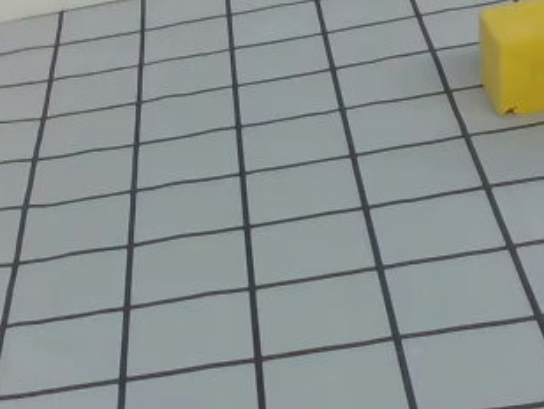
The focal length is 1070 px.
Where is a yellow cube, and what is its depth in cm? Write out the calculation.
Location: (534, 36)
Edge pixels: (528, 0), (537, 110)
Apparent size = sqrt((537 - 528)^2 + (110 - 0)^2) = 110 px
Real size: about 4.8 cm
Depth = focal length * real size / apparent size = 1070 * 4.8 / 110 = 46.7 cm
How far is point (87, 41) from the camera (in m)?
0.62
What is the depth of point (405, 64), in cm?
53.2
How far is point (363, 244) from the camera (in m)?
0.43
